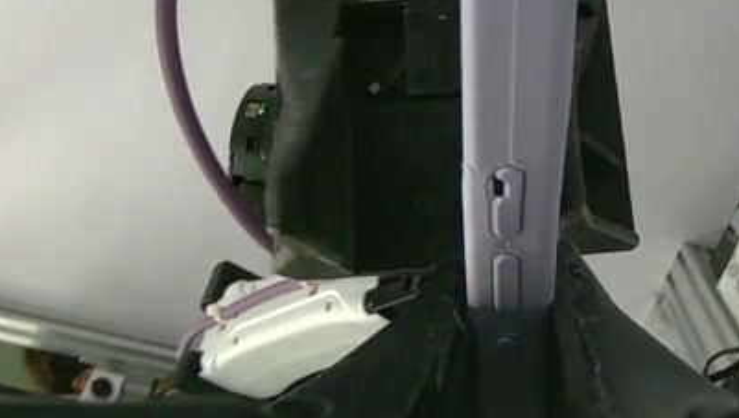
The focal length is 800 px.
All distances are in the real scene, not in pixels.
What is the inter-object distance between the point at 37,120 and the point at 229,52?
0.210 m

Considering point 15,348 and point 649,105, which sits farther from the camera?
point 15,348

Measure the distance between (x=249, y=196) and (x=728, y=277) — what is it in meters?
0.574

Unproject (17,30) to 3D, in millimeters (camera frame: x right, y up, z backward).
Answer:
(-332, 174, -828)

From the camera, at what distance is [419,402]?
0.075 m

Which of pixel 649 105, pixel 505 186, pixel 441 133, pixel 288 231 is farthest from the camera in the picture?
pixel 649 105

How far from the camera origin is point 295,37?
21.6 cm

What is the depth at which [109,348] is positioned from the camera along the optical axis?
964 mm

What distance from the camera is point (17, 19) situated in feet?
2.698

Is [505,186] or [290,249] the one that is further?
[290,249]

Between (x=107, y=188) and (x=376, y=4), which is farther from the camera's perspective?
(x=107, y=188)

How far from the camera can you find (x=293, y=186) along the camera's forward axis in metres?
0.174

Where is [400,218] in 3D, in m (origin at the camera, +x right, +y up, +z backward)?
(0.010, -0.002, -0.228)

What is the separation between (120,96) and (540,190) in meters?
0.803

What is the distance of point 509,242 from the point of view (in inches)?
4.04

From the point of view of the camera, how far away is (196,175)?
0.880 metres

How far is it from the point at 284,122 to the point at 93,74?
710 millimetres

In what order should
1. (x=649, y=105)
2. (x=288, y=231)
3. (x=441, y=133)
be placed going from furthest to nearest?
1. (x=649, y=105)
2. (x=441, y=133)
3. (x=288, y=231)

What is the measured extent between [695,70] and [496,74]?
0.761m

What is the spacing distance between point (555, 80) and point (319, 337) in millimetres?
371

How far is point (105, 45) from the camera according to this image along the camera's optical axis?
825 millimetres

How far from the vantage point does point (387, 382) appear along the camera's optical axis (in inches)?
3.20

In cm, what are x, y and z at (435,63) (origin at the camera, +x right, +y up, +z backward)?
(2.0, 4.3, -23.4)
